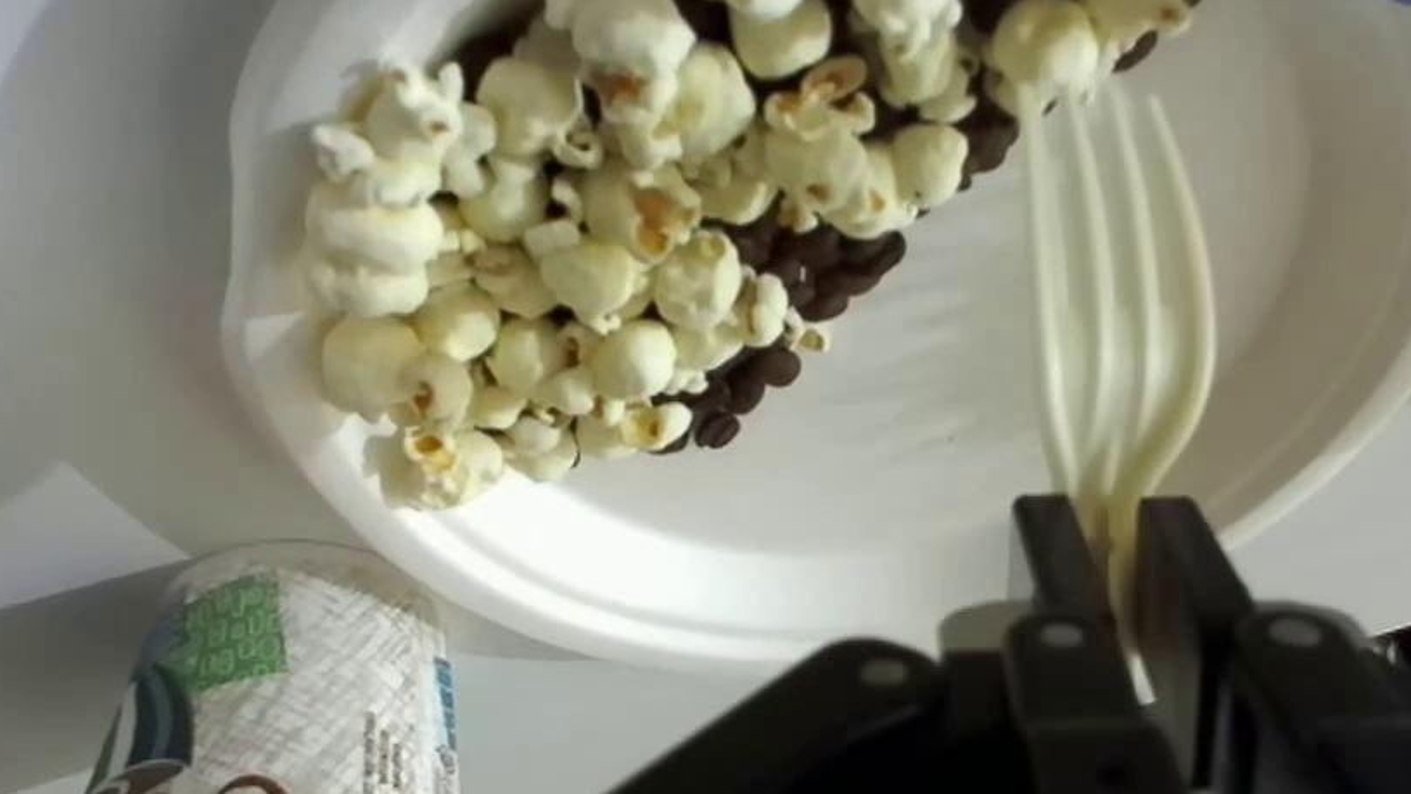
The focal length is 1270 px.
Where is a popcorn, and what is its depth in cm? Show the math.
Location: (370, 345)
Opposite edges: (320, 368), (412, 368)
Apparent span = 412 − 320 = 92 px
True span ≈ 1.4 cm
Distance from the camera = focal length × true span / apparent span = 1270 × 1.4 / 92 = 19.3 cm
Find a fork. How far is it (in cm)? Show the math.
Location: (1117, 232)
Opposite edges: (1039, 368), (1212, 357)
Apparent span = √((1212 − 1039)² + (368 − 357)²) = 173 px
True span ≈ 2.4 cm
Distance from the camera = focal length × true span / apparent span = 1270 × 2.4 / 173 = 17.6 cm
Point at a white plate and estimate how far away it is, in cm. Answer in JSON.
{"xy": [778, 544], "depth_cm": 29.3}
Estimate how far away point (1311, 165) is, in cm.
23.0
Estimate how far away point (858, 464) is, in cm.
27.9
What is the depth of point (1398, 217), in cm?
22.8
